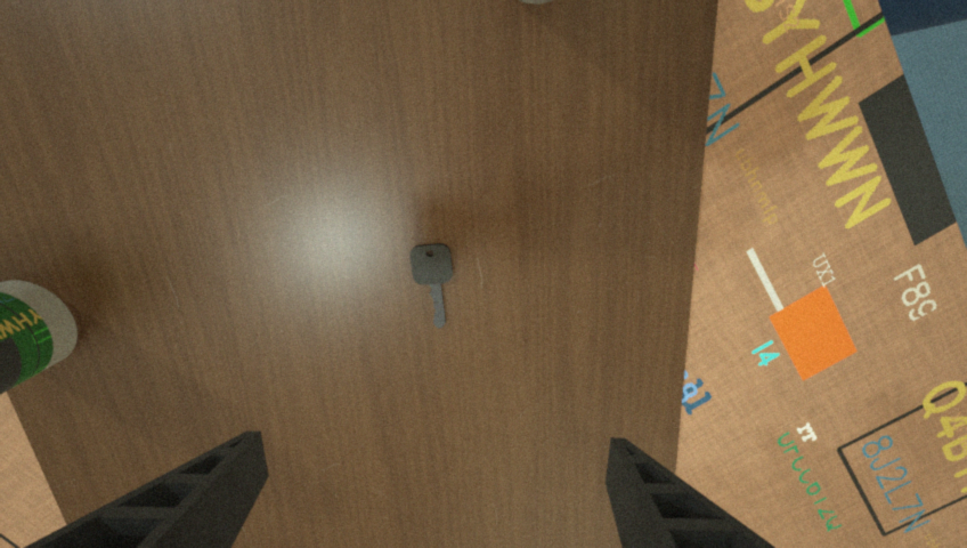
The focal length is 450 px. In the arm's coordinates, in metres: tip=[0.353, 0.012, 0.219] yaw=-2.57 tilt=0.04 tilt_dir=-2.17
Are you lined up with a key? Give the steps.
Key: pixel (432, 273)
Going straight down, the gripper lands at: (454, 298)
Offset right in the image ≈ -0.011 m
Offset up in the image ≈ 0.015 m
Image right, in the arm's axes = (cos(yaw), sin(yaw)) = (cos(-2.57), sin(-2.57)) = (-0.841, -0.541)
Image up, in the arm's axes = (-sin(yaw), cos(yaw)) = (0.541, -0.841)
Move = offset right × image right + offset up × image up = -0.011 × (-0.841, -0.541) + 0.015 × (0.541, -0.841) = (0.017, -0.007) m
Goal = tip + move = (0.353, 0.012) + (0.017, -0.007) = (0.370, 0.005) m
Length of the move = √(0.017² + (-0.007)²) = 0.018 m
Lined up (within 0.02 m)? 0.018 < 0.02, so yes
